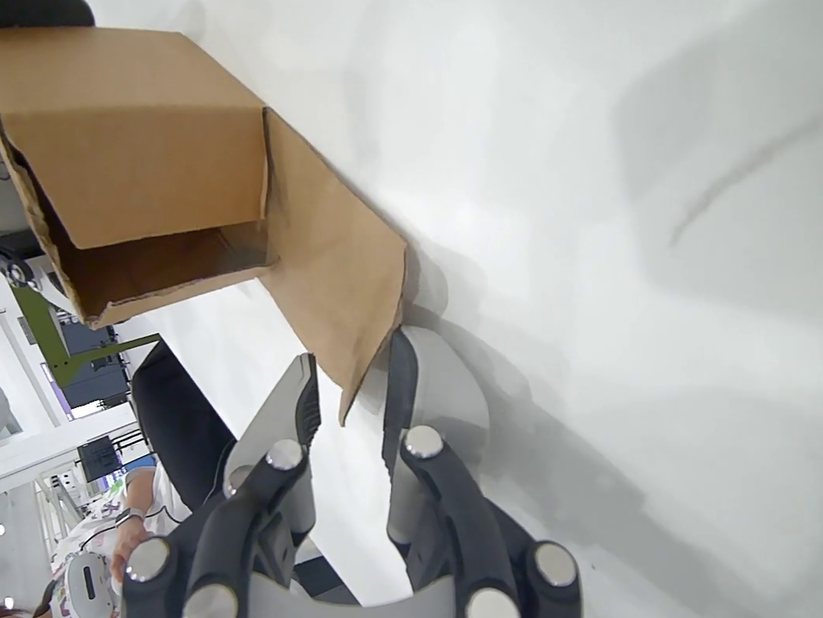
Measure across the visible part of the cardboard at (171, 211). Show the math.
True size: about 10.2 cm
Opposite edges: (80, 317), (264, 106)
Size in the image = sqrt((264 - 80)^2 + (317 - 106)^2) = 280 px
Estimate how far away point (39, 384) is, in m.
4.907
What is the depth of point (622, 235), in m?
0.063
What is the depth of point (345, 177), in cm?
11.4
